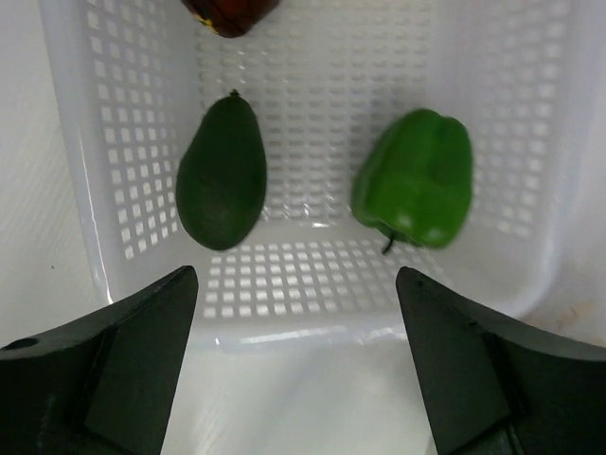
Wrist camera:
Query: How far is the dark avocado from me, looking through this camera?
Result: 224 mm
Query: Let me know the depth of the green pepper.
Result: 229 mm
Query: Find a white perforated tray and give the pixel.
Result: column 311, row 274
